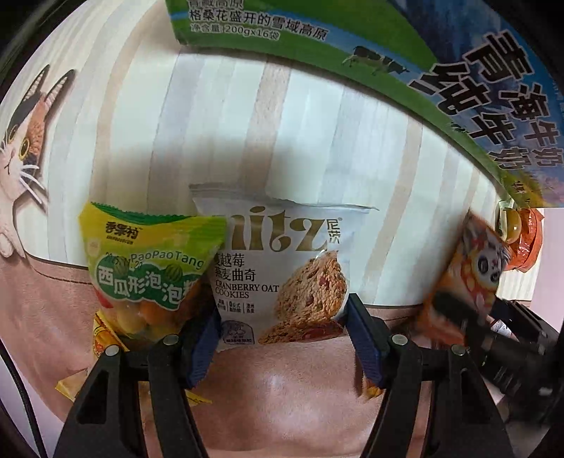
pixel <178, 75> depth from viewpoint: 68mm
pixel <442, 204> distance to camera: 111mm
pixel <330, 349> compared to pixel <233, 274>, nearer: Pixel <233, 274>
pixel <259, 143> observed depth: 86mm
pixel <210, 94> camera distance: 74mm
